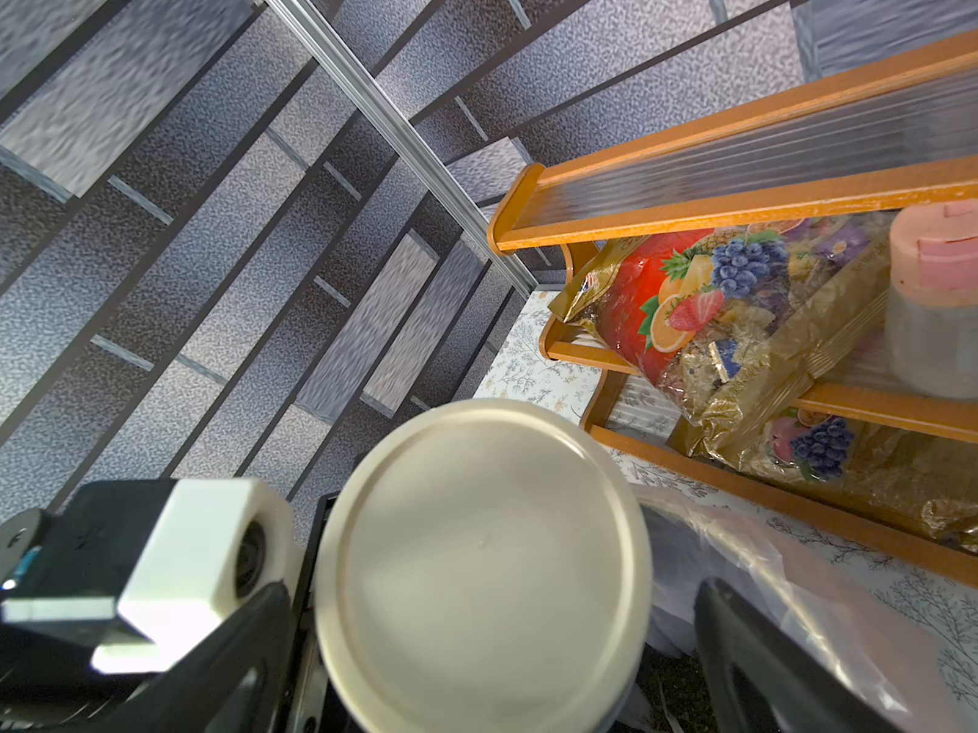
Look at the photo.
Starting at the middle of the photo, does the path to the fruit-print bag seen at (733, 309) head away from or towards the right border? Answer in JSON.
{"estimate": "towards"}
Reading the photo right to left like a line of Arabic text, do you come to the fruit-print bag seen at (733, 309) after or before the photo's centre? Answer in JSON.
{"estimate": "before"}
